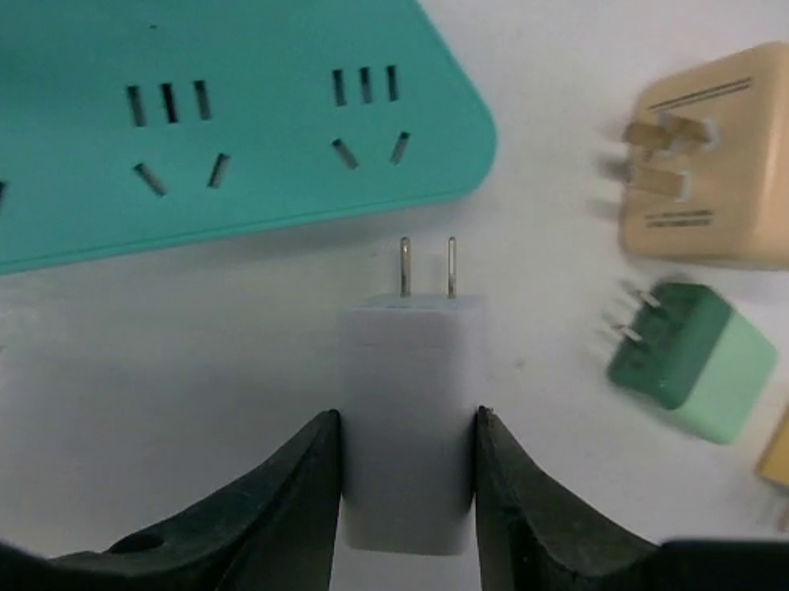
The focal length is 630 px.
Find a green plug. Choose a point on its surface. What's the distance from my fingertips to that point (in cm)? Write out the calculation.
Where the fingertips would meet: pixel (407, 432), depth ≈ 14.9 cm
Green plug: pixel (691, 355), depth ≈ 19.9 cm
Forward = object depth - fingertip depth = 19.9 - 14.9 = 5.0 cm
Right of the fingertips ≈ 8.8 cm
Down from the fingertips ≈ -1.8 cm
Total distance = √(forward² + right² + down²) = √(5.0² + 8.8² + (-1.8)²) = 10.3 cm
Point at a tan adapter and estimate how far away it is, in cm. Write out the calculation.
Location: (768, 159)
Edge pixels: (758, 267), (775, 44)
Size in the image = √((775 - 758)² + (267 - 44)²) = 224 px
Physical size ≈ 5.8 cm
Distance = focal length × physical size / size in the image = 630 × 5.8 / 224 = 16.3 cm
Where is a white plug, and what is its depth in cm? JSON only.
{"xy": [412, 349], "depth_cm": 13.3}
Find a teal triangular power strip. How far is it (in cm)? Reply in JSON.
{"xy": [94, 114], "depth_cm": 12.1}
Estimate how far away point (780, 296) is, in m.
0.244
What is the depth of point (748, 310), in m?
0.239
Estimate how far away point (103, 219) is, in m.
0.128
